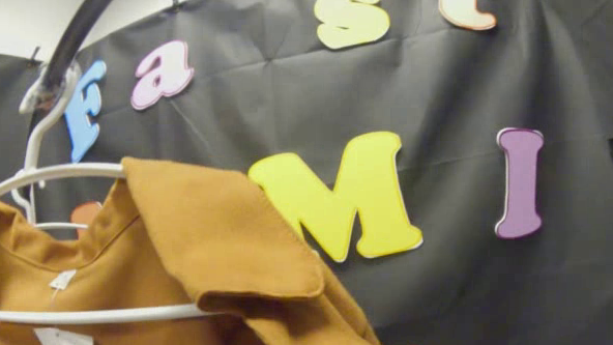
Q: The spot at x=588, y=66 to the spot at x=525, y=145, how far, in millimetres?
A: 372 millimetres.
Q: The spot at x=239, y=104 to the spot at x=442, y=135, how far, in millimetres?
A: 504 millimetres.
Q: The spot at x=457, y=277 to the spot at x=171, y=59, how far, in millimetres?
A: 1009 millimetres.
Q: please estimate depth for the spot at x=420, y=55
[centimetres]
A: 78.8 centimetres.
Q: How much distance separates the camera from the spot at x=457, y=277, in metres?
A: 0.654 metres.
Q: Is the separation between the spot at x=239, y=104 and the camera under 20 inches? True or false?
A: False.
